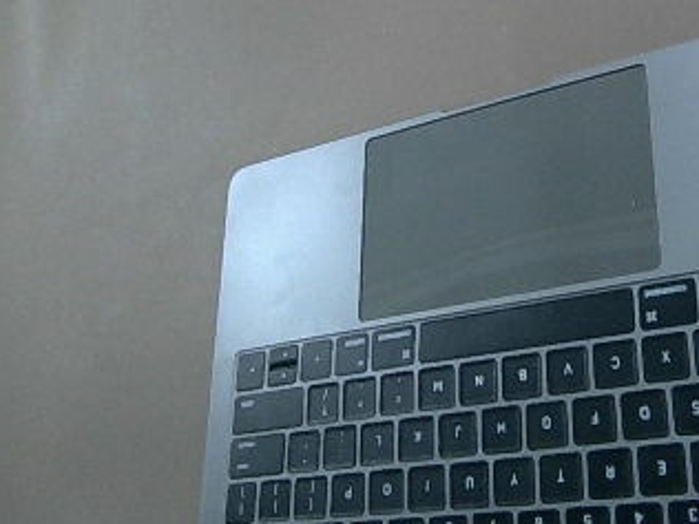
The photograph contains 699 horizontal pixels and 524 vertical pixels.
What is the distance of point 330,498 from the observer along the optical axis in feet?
1.401

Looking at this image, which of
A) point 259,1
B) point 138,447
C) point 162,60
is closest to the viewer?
point 138,447

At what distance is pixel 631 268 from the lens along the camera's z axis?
36.7 cm

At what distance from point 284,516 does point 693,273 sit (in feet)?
0.648

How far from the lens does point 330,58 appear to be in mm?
507

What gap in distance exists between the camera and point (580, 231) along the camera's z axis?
38.4 centimetres

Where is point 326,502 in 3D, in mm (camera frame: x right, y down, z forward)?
(-8, 97, 427)

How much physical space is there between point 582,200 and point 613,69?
0.181 ft

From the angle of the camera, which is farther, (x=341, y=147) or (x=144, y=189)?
(x=144, y=189)

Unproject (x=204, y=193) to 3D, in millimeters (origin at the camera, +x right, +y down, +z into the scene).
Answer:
(-73, -36, 537)

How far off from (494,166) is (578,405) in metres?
0.107

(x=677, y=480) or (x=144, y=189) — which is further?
(x=144, y=189)

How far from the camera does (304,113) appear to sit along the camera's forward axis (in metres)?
0.507

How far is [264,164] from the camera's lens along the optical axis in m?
0.505

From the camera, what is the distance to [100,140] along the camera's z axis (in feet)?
1.981

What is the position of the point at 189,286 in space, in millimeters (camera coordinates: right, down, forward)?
(-78, 11, 524)

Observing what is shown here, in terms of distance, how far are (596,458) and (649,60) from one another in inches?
6.04

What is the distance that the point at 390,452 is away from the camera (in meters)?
0.413

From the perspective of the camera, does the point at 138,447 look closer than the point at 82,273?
Yes

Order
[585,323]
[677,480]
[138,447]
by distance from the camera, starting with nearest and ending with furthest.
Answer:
1. [677,480]
2. [585,323]
3. [138,447]

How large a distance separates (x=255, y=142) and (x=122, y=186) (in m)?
0.096

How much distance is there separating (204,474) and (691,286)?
9.27 inches

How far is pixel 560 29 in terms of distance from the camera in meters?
0.424
